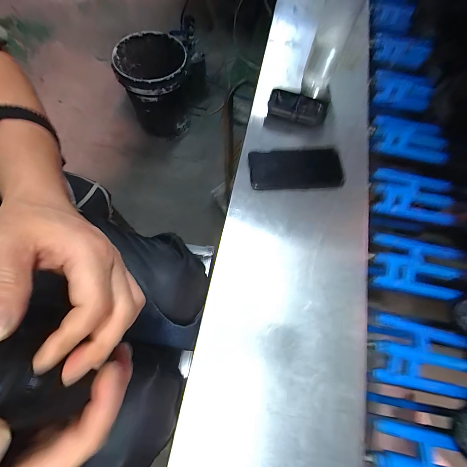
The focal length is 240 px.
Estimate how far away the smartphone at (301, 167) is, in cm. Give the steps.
Edges: (249, 172), (342, 167)
Actual size across the line of sight ~ 15.9 cm
Size in pixels = sqrt((342 - 249)**2 + (172 - 167)**2) = 93 px
Distance = focal length * actual size / size in pixels = 240 * 15.9 / 93 = 41.0 cm
